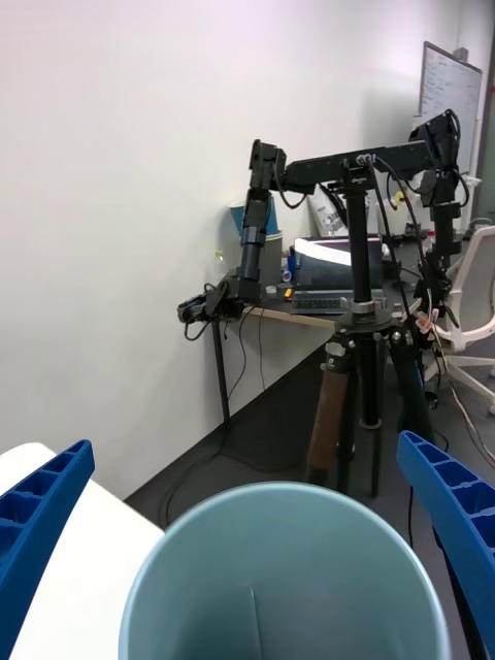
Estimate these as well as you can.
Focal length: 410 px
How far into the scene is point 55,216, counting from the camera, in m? 1.220 metres.
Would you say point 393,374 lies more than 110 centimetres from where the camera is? Yes.
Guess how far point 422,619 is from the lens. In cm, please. 20.8 centimetres.
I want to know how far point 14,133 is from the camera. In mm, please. 1095 millimetres.
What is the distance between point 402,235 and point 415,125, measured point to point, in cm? 84.2 centimetres.
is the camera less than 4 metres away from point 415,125 Yes.
